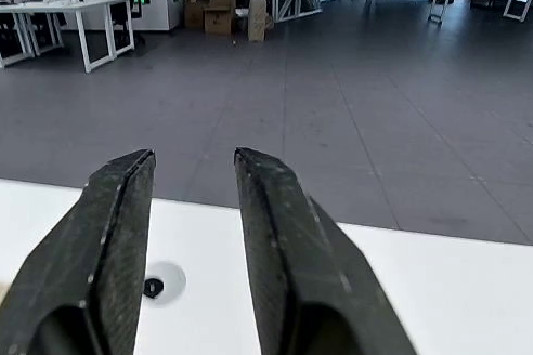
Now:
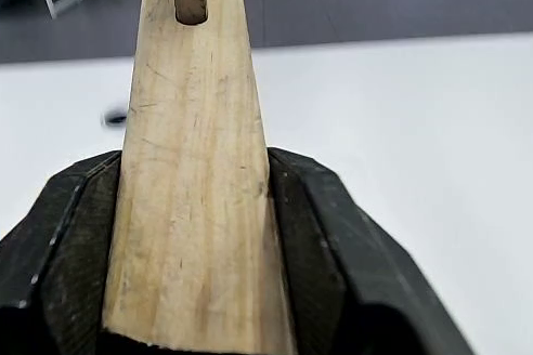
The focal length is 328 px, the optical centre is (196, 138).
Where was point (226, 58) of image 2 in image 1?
out of view
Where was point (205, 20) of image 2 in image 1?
out of view
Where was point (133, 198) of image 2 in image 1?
moved
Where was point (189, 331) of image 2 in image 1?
out of view
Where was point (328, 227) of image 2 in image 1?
on the gripper
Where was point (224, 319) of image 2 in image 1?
out of view
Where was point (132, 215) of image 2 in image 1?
out of view
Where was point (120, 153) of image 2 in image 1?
on the gripper
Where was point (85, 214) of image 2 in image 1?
on the gripper
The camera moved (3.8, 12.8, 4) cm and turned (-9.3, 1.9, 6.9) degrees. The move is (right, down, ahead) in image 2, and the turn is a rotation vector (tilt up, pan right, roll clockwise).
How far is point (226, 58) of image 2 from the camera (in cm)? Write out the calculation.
In image 1: out of view, so can't triangulate
Estimated depth ≈ 10.5 cm
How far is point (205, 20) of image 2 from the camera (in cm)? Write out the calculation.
In image 1: out of view, so can't triangulate
Estimated depth ≈ 11.3 cm
